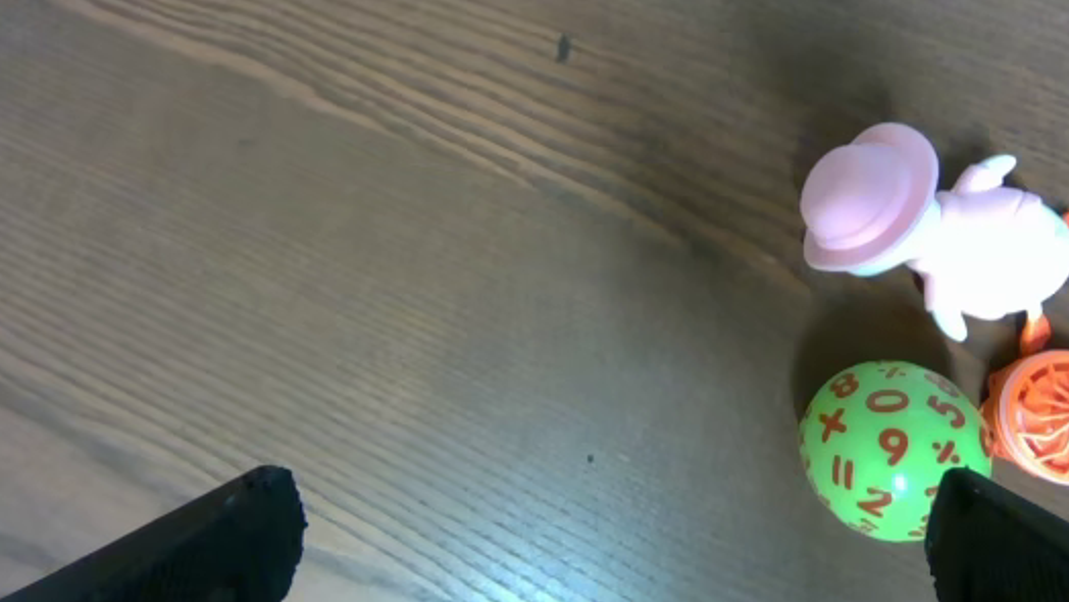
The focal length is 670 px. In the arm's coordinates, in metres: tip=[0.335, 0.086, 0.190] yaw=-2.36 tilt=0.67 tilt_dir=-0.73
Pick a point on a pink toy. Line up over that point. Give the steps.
Pink toy: at (986, 241)
Where the gripper would land: (621, 444)
Offset right in the image ≈ 0.144 m
Offset up in the image ≈ 0.080 m
Image right, in the arm's axes = (cos(yaw), sin(yaw)) = (cos(-2.36), sin(-2.36)) = (-0.710, -0.704)
Image up, in the arm's axes = (-sin(yaw), cos(yaw)) = (0.704, -0.710)
Move = offset right * image right + offset up * image up = 0.144 * (-0.710, -0.704) + 0.080 * (0.704, -0.710) = (-0.046, -0.158) m
Goal = tip + move = (0.335, 0.086) + (-0.046, -0.158) = (0.289, -0.072) m
Length of the move = sqrt((-0.046)^2 + (-0.158)^2) = 0.165 m
Lined up before the move (within 0.02 m)? 0.165 >= 0.02, so no
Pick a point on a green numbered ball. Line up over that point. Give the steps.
Green numbered ball: at (890, 423)
Where the gripper would land: (621, 444)
Offset right in the image ≈ 0.093 m
Offset up in the image ≈ 0.010 m
Image right, in the arm's axes = (cos(yaw), sin(yaw)) = (cos(-2.36), sin(-2.36)) = (-0.710, -0.704)
Image up, in the arm's axes = (-sin(yaw), cos(yaw)) = (0.704, -0.710)
Move = offset right * image right + offset up * image up = 0.093 * (-0.710, -0.704) + 0.010 * (0.704, -0.710) = (-0.059, -0.073) m
Goal = tip + move = (0.335, 0.086) + (-0.059, -0.073) = (0.276, 0.013) m
Length of the move = sqrt((-0.059)^2 + (-0.073)^2) = 0.094 m
Lined up before the move (within 0.02 m)? 0.094 >= 0.02, so no
